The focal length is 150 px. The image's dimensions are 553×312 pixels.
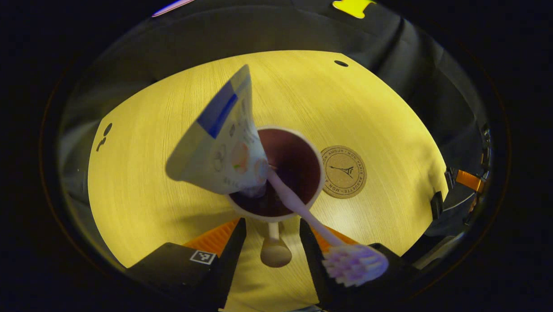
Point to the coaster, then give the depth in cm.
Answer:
[343, 172], 20.9 cm

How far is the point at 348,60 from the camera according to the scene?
0.40 meters

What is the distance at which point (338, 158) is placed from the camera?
0.22 meters

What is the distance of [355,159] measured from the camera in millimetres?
219

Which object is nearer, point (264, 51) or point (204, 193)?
point (204, 193)

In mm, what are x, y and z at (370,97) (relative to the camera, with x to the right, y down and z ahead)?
(255, -181, 299)

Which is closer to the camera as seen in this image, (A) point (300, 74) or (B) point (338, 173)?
(B) point (338, 173)

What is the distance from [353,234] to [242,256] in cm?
16.8

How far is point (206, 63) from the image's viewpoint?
320 mm

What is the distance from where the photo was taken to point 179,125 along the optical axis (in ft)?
0.74

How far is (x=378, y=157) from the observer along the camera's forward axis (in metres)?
0.22

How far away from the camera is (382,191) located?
0.648 ft

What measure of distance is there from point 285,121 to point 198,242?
0.756 feet

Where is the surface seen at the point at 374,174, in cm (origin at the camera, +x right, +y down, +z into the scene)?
(17.2, 3.6, 21.0)

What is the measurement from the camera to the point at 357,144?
0.23 meters

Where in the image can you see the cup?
[277, 174]

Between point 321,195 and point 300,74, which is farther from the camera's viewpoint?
point 300,74

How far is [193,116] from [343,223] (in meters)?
0.33

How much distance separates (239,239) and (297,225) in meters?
0.09
